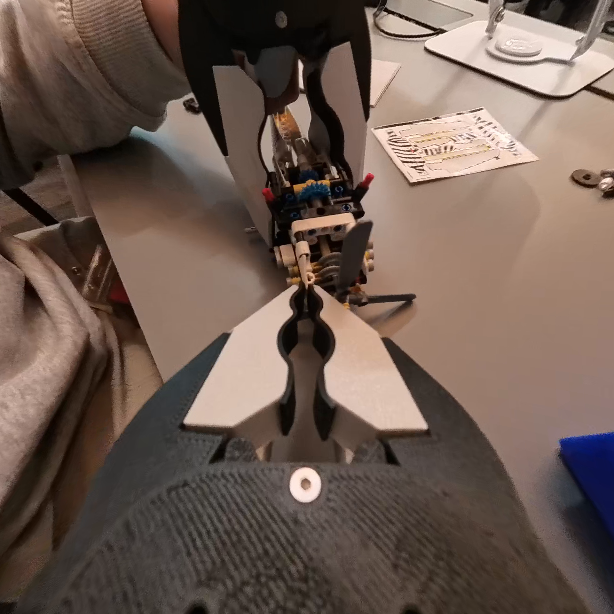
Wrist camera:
Estimate how far from the lens the point at (413, 388) is. Tell me briefly. Answer: About 74mm.
Length of the straight line joining the point at (408, 88) and the point at (413, 388)? Answer in a sentence. Answer: The distance is about 428mm.
Where along the depth axis is the point at (408, 88), counting from the camera? Answer in a sentence. Answer: I'd say 345mm.
What distance separates the point at (87, 153) from the point at (473, 535)? Answer in a sentence. Answer: I'd say 425mm.
How far into the scene is the point at (44, 17), counting from the camera? Answer in a sentence. Answer: The point at (44, 17) sits about 187mm away.
camera to the point at (87, 153) distance pls
Tell me briefly. Answer: Estimated at 289mm.
Estimate how far from the lens the point at (333, 213) is. Tell me briefly. Answer: 157mm.
What distance is the point at (473, 535) from the camera at? Tell me briefly. Answer: Around 44mm.
